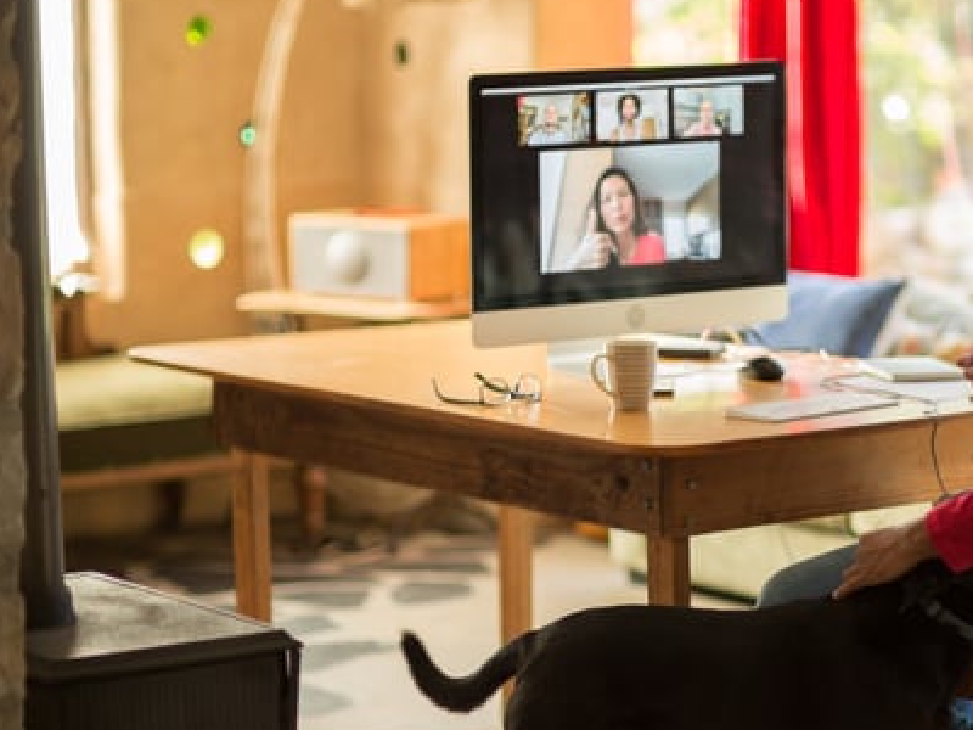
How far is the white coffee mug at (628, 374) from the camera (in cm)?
402.3
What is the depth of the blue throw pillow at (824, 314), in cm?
610.5
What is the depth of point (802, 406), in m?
4.016
